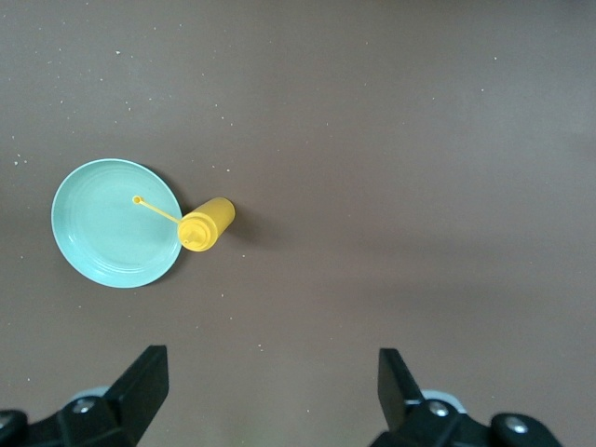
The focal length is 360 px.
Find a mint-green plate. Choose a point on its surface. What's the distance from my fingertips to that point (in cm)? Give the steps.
Where the fingertips would meet: pixel (276, 356), depth ≈ 16.4 cm
Mint-green plate: pixel (118, 242), depth ≈ 56.2 cm
Ahead = object depth - fingertip depth = 56.2 - 16.4 = 39.8 cm
Right of the fingertips ≈ -27.4 cm
Down from the fingertips ≈ -3.2 cm
Distance = √(ahead² + right² + down²) = √(39.8² + (-27.4)² + (-3.2)²) = 48.4 cm
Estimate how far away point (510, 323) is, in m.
0.600
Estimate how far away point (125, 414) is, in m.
0.114
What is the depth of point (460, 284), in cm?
58.6
